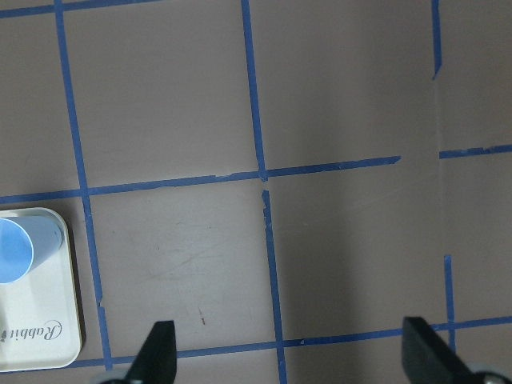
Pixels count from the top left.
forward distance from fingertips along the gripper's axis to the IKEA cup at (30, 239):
0.26 m.
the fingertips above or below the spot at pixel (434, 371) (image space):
Above.
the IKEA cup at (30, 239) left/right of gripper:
Left.
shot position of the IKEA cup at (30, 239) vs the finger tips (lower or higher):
Higher.
